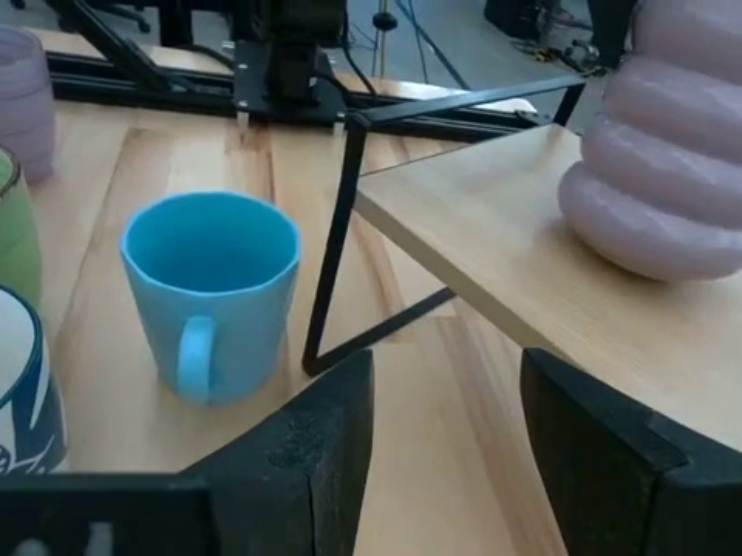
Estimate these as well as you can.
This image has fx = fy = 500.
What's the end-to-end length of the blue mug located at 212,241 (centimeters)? 11.8
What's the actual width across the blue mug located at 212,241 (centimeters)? 8.0
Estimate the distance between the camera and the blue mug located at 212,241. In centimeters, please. 30.4
